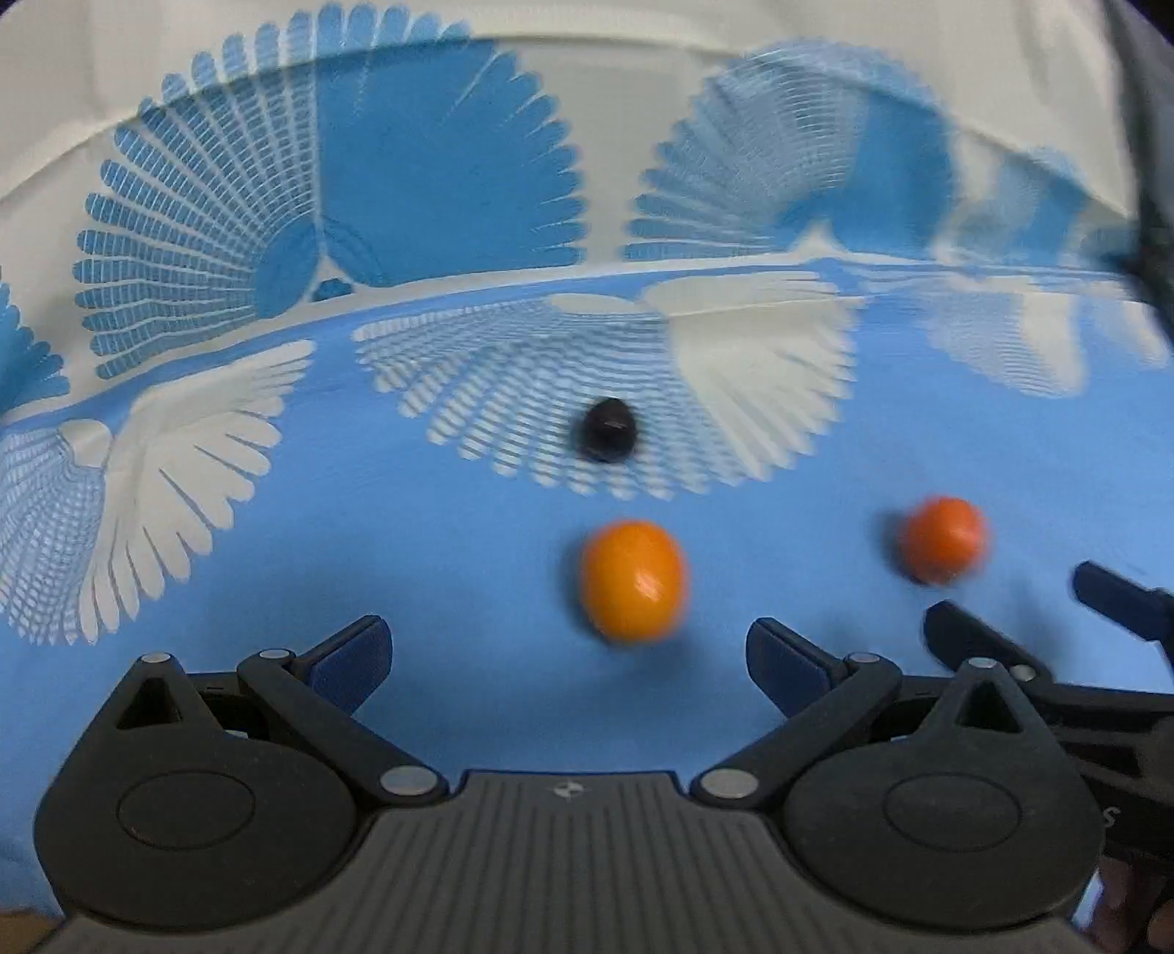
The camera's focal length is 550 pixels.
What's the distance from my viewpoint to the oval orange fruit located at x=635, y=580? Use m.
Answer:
0.165 metres.
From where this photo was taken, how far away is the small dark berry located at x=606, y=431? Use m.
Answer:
0.209 metres.
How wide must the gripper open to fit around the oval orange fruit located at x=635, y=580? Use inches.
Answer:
1.4 inches.
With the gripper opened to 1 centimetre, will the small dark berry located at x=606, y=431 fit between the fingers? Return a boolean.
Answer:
False
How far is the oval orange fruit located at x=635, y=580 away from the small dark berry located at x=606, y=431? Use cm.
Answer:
6.7 centimetres.
